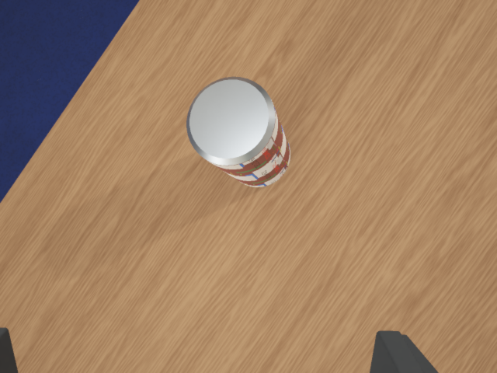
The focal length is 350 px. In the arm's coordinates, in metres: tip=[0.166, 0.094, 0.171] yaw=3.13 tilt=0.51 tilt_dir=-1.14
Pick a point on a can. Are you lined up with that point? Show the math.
Can: at (239, 131)
Where the gripper would land: (291, 269)
Error right in the image ≈ -0.025 m
Error up in the image ≈ 0.104 m
Image right, in the arm's axes = (cos(yaw), sin(yaw)) = (cos(3.13), sin(3.13)) = (-1.000, 0.012)
Image up, in the arm's axes = (-sin(yaw), cos(yaw)) = (-0.012, -1.000)
Move = error right * image right + error up * image up = -0.025 * (-1.000, 0.012) + 0.104 * (-0.012, -1.000) = (0.024, -0.104) m
New position = tip + move = (0.166, 0.094) + (0.024, -0.104) = (0.190, -0.010) m
Distance to move = sqrt(0.024^2 + (-0.104)^2) = 0.107 m
Lined up (within 0.02 m)? 0.107 >= 0.02, so no
